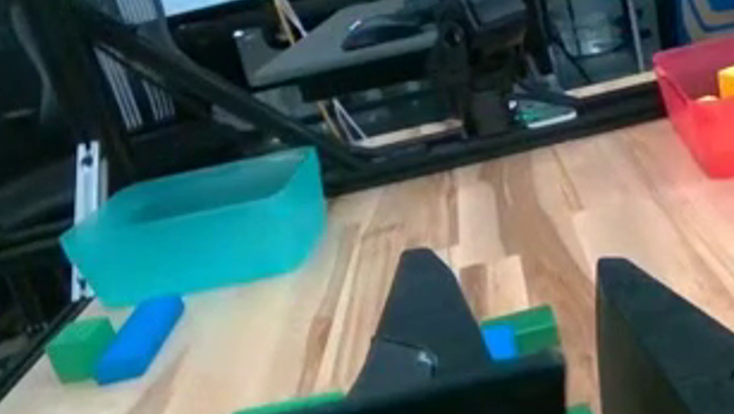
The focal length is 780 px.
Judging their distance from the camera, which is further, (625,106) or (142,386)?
(625,106)

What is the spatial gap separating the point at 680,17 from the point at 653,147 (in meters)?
2.761

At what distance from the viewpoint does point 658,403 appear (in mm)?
76

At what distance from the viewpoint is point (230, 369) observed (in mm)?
529

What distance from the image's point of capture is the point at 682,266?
46.5 centimetres

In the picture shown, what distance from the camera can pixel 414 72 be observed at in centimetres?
116.4

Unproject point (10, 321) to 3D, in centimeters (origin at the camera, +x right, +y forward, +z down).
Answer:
(-127.2, 320.8, 41.1)

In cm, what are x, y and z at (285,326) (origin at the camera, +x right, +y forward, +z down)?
(-5.2, 56.2, 8.1)

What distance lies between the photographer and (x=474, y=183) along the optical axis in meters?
0.715

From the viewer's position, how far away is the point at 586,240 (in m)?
0.542

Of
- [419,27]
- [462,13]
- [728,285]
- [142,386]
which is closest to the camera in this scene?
[728,285]

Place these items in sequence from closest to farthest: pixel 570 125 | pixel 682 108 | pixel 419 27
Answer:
pixel 682 108, pixel 570 125, pixel 419 27

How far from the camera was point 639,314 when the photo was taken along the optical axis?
0.087 meters

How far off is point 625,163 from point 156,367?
1.296ft

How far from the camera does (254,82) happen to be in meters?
1.232

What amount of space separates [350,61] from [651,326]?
1.108 metres

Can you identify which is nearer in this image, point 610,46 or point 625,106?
point 625,106

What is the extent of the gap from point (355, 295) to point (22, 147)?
7.541ft

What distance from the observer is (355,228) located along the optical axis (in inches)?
27.55

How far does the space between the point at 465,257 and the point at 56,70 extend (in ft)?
1.416

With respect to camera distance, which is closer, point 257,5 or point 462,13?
point 462,13

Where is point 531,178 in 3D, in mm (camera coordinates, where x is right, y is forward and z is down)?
(148, 685, -25)

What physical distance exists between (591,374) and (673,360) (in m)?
0.339
